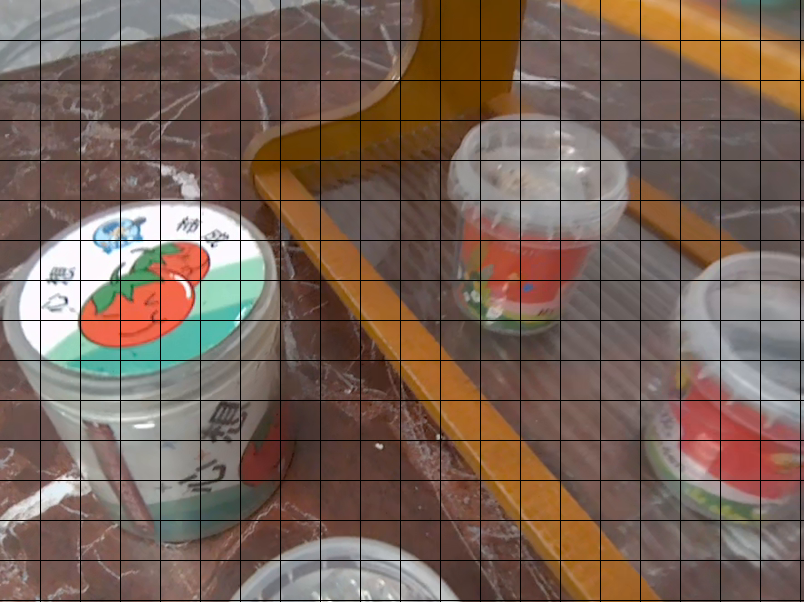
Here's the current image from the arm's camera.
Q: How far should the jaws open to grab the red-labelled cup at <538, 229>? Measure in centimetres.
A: Somewhere near 5.9 cm.
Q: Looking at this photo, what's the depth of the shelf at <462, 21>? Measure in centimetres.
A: The camera is 35.8 cm from the shelf at <462, 21>.
